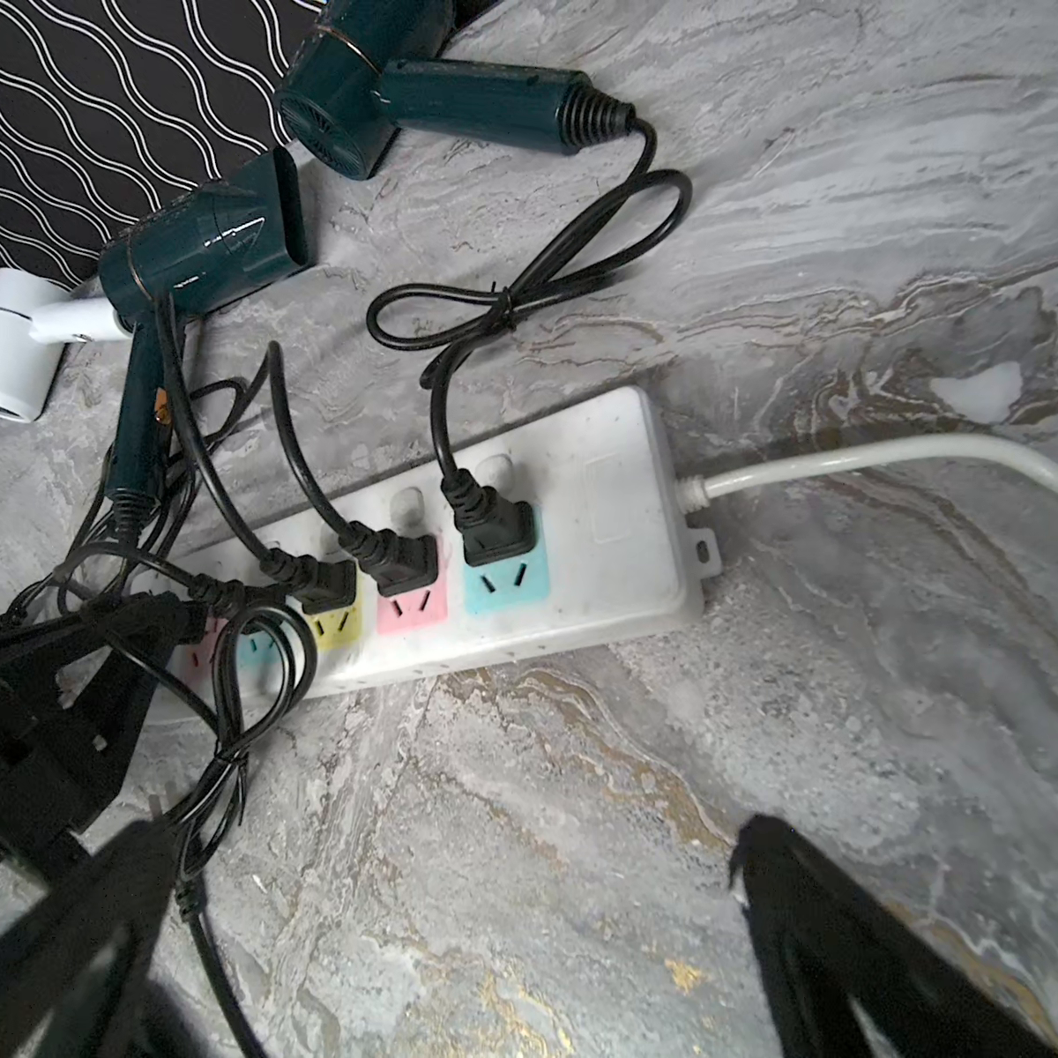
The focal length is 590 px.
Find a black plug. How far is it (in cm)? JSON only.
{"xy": [495, 523], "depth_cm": 20.3}
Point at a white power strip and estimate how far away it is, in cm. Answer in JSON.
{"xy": [606, 582], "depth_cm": 19.4}
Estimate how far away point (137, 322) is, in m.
0.404
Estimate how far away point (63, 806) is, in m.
0.218
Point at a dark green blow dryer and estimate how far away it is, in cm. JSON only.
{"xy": [371, 82], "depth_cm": 34.0}
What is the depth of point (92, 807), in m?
0.226
